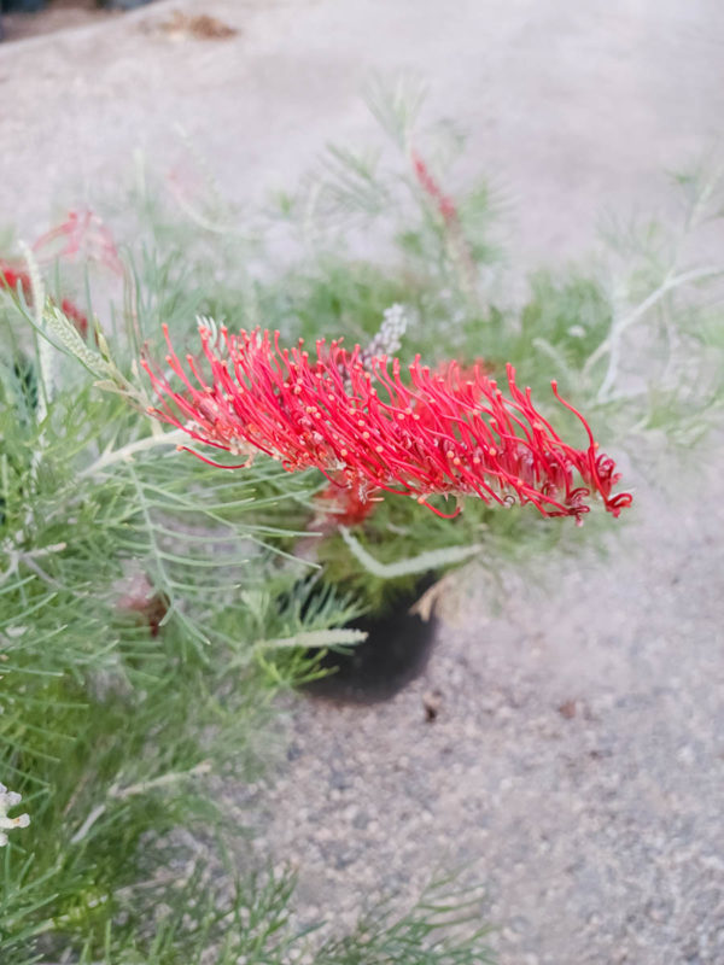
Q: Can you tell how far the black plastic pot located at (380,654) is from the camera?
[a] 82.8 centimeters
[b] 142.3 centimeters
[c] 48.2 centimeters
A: b
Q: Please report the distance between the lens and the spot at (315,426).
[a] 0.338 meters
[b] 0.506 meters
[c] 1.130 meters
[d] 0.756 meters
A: d
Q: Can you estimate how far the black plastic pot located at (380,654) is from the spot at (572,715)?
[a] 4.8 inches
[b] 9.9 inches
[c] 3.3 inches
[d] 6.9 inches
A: b
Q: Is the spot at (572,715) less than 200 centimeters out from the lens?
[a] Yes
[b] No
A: a
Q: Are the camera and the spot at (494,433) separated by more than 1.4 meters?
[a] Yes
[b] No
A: b
